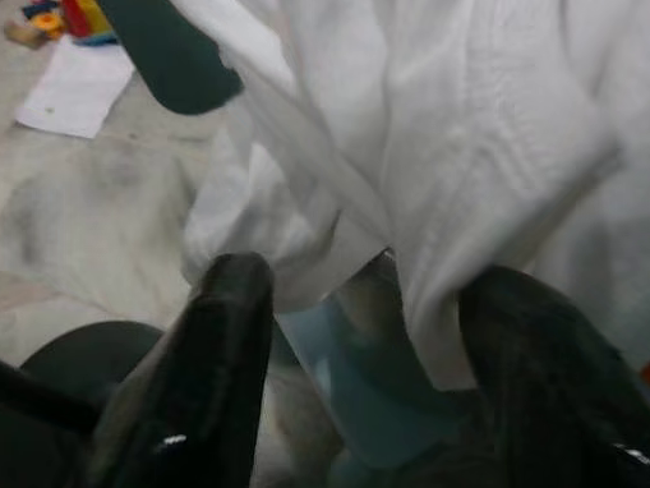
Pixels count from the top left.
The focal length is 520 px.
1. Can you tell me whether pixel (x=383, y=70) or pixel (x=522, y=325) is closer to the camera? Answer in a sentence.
Pixel (x=522, y=325) is closer to the camera.
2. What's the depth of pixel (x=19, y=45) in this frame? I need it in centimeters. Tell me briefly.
Close to 108.5 centimeters.
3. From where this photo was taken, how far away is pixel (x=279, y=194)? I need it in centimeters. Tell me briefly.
Somewhere near 20.8 centimeters.
